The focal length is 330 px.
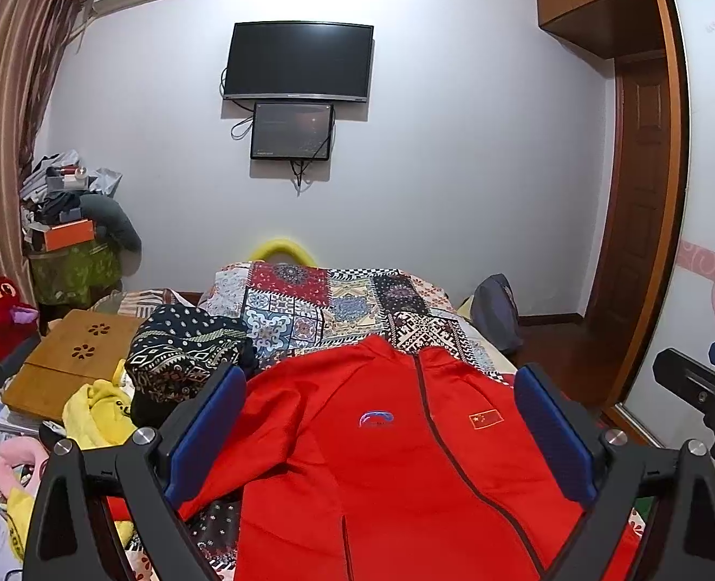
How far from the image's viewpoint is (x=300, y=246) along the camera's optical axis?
1732mm

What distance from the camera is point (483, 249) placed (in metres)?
1.854

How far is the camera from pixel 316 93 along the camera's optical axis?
54.69 inches

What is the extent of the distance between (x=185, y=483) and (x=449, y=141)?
1.835 metres

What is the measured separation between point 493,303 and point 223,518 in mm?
1710

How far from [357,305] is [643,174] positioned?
1.940 m

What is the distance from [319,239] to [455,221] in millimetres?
760

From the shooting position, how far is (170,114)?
138.1 centimetres

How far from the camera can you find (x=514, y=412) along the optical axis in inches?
21.74

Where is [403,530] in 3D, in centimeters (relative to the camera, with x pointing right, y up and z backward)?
(4.4, -26.2, -29.0)

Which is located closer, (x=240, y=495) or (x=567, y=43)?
(x=240, y=495)

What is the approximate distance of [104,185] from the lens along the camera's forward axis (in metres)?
1.372

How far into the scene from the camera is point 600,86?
1.525 m

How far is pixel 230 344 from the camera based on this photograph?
1.675ft

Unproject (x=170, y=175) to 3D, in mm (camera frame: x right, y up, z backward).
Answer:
(-1010, 593, -1505)

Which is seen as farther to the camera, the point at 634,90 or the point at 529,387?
the point at 634,90

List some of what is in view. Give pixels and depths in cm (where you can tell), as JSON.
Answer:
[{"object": "large red zip-up jacket", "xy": [405, 471], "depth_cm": 41.0}, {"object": "wooden lap table", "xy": [70, 362]}, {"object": "patterned bed cover", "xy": [335, 303], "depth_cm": 98.2}]

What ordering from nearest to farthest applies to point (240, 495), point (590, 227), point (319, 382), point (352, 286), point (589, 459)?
point (589, 459) → point (240, 495) → point (319, 382) → point (352, 286) → point (590, 227)
